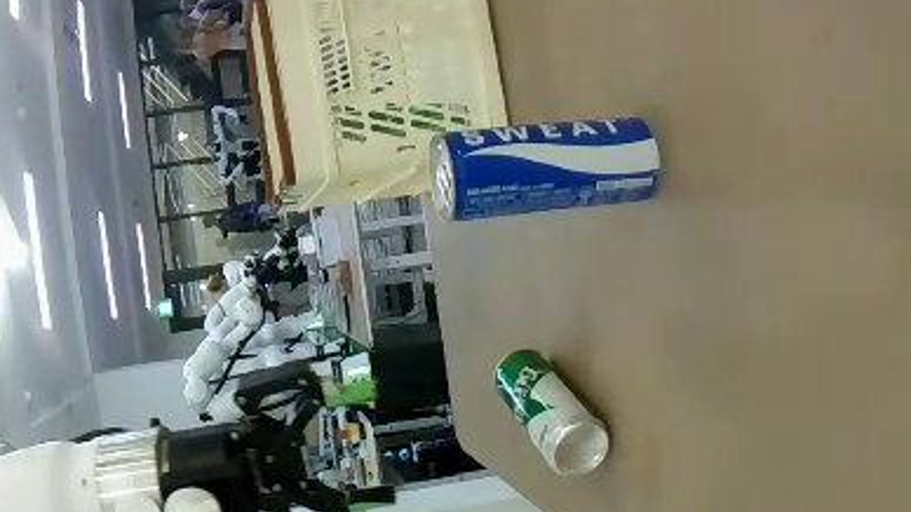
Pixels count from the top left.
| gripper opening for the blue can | 49 mm |
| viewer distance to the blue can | 458 mm |
